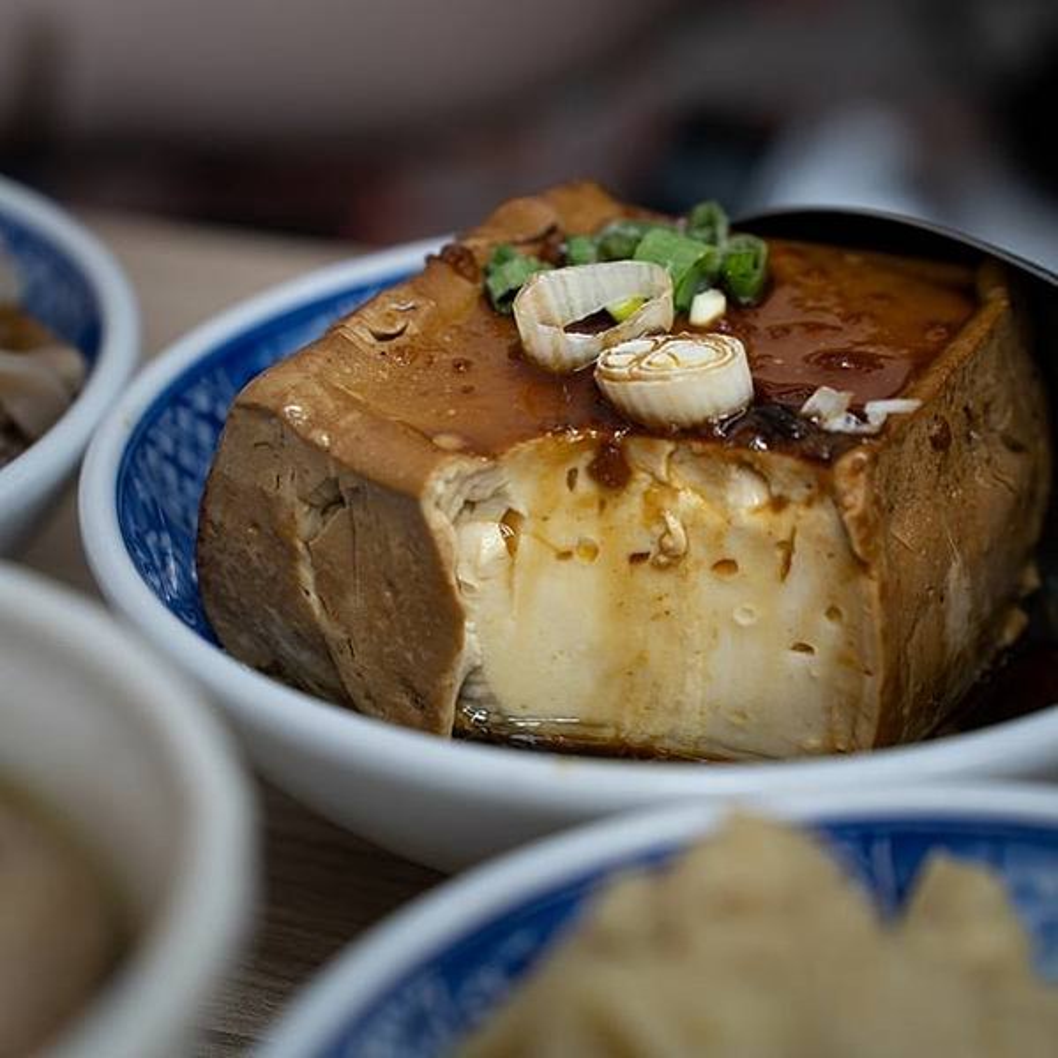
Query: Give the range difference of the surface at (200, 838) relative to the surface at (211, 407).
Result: About -106mm.
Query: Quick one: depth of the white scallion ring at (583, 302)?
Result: About 263mm.
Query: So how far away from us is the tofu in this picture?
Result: About 253mm.
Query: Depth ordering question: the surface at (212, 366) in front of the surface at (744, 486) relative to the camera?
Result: No.
